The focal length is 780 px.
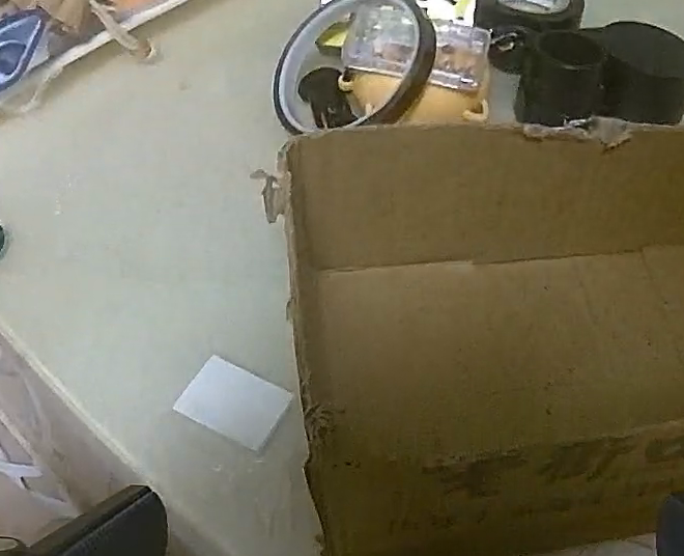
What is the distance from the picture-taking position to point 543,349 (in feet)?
0.96

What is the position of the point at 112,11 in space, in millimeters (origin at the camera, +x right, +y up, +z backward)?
(-131, 150, -405)

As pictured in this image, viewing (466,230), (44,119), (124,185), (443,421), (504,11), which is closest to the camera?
(443,421)

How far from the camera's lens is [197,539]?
0.25 metres

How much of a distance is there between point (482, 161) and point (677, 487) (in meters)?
0.14

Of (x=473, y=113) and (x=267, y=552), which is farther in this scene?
(x=473, y=113)

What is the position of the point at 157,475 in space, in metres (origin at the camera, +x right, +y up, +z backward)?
(-0.067, -0.070, -0.264)

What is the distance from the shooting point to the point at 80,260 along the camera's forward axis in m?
0.33

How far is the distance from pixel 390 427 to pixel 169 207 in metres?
0.15

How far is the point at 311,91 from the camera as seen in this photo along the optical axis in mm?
384

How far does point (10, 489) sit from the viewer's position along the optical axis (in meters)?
0.72

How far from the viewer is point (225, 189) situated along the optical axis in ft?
1.20

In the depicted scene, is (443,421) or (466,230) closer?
(443,421)

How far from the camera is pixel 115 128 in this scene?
397 mm

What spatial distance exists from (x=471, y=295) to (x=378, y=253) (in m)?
0.04

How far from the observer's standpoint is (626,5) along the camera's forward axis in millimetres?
499

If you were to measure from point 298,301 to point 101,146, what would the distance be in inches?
8.47

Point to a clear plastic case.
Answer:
[383, 47]
